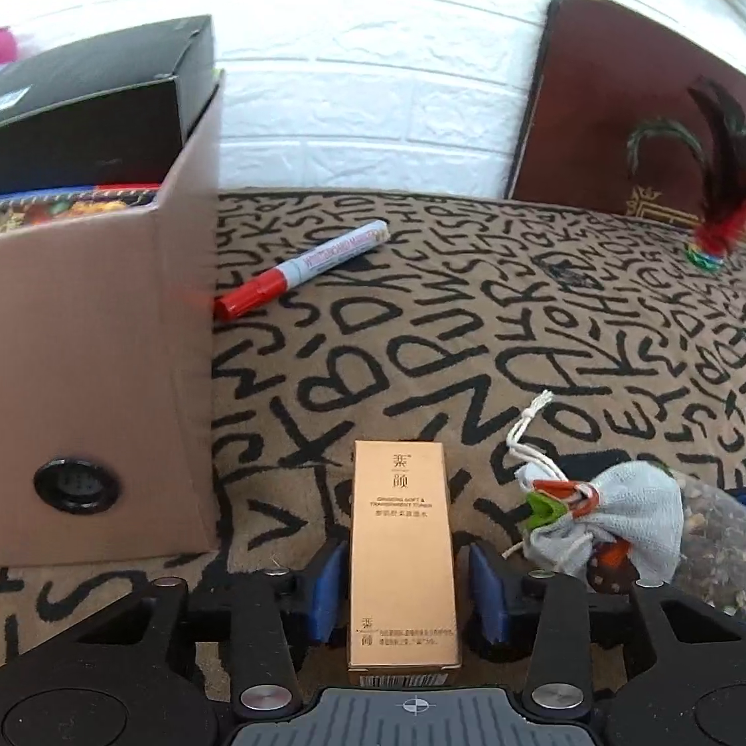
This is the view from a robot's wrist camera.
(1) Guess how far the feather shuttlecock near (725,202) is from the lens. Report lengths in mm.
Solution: 387 millimeters.
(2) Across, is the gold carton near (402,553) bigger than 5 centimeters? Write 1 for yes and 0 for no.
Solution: 0
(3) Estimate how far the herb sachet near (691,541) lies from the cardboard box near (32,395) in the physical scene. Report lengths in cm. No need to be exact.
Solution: 19 centimeters.
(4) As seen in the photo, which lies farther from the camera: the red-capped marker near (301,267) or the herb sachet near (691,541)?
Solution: The red-capped marker.
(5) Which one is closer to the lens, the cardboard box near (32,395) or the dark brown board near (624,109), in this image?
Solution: The cardboard box.
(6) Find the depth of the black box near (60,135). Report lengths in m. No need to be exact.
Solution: 0.09 meters.
